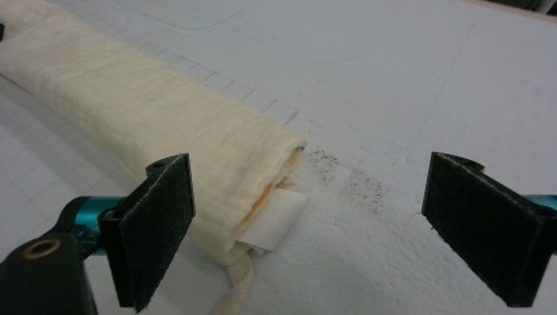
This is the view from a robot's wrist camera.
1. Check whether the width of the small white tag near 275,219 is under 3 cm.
Yes
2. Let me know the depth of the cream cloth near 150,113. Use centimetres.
16.2
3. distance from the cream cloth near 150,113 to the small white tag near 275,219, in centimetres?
9.3
